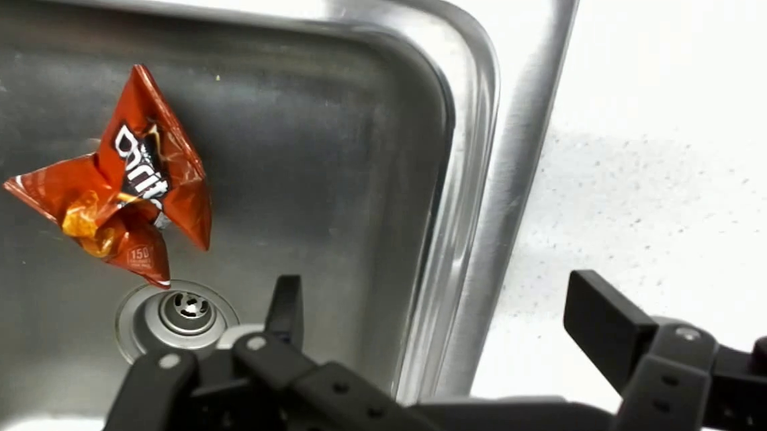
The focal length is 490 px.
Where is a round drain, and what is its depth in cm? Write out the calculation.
Location: (180, 317)
Edges: (116, 325), (235, 312)
Size in the image = sqrt((235 - 116)**2 + (325 - 312)**2) = 120 px
Actual size ~ 11.0 cm
Depth = focal length * actual size / size in the image = 490 * 11.0 / 120 = 44.9 cm
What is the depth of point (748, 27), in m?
0.252
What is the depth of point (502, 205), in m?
0.285
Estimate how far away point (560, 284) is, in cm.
31.3
